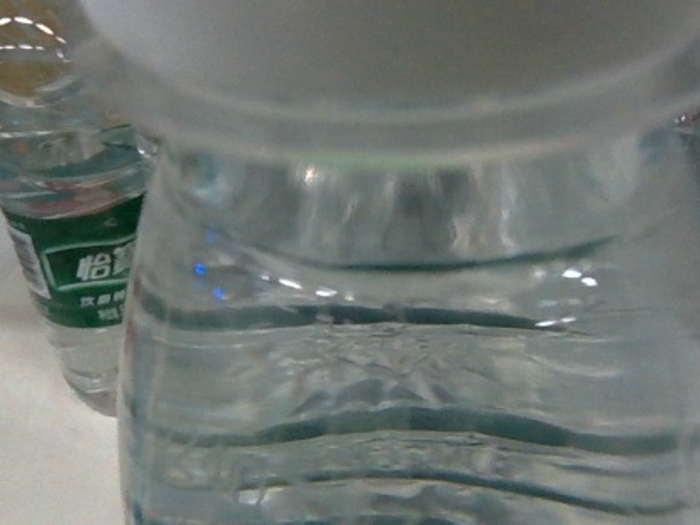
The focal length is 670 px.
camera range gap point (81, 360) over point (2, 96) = 64 millimeters.
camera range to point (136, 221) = 250 millimeters.
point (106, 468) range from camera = 289 millimeters.
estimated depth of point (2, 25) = 210 millimeters.
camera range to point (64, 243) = 242 millimeters.
